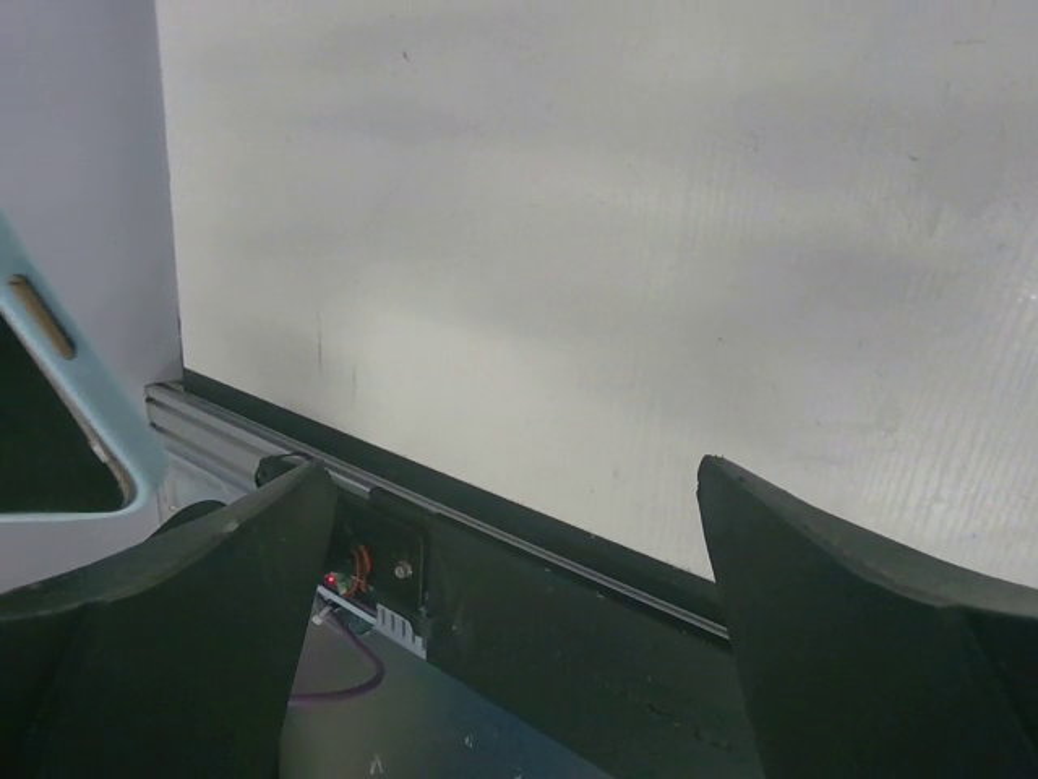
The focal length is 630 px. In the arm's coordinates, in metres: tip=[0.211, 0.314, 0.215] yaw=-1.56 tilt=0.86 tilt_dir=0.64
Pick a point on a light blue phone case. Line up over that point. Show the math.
Light blue phone case: pixel (81, 377)
Spot straight below the gripper: (751, 358)
Error right in the image ≈ -0.072 m
Error up in the image ≈ 0.026 m (measured parallel to the ground, though from here the point appears below the landing spot)
Image right, in the arm's axes = (cos(yaw), sin(yaw)) = (cos(-1.56), sin(-1.56)) = (0.011, -1.000)
Image up, in the arm's axes = (-sin(yaw), cos(yaw)) = (1.000, 0.011)
Move = error right × image right + error up × image up = -0.072 × (0.011, -1.000) + 0.026 × (1.000, 0.011) = (0.025, 0.072) m
New position = tip + move = (0.211, 0.314) + (0.025, 0.072) = (0.236, 0.386) m
Distance to move = √(0.025² + 0.072²) = 0.076 m
Lined up before moving (within 0.02 m)? 0.076 ≥ 0.02, so no
